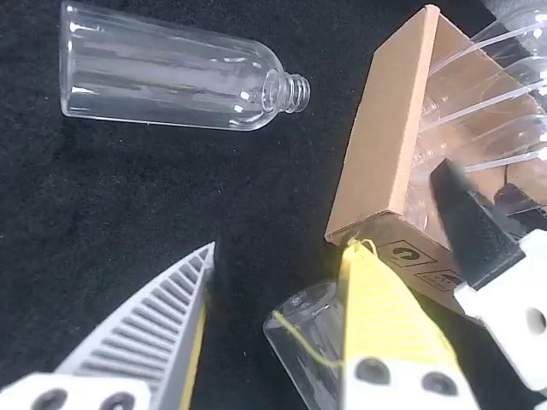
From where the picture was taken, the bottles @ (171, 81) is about 15.9 centimeters away.
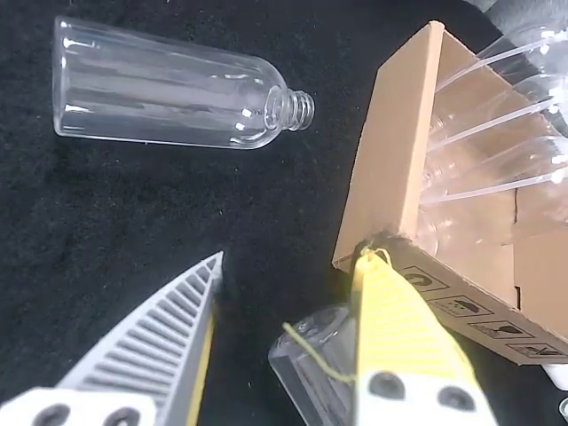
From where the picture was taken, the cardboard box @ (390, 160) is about 20.2 centimeters away.
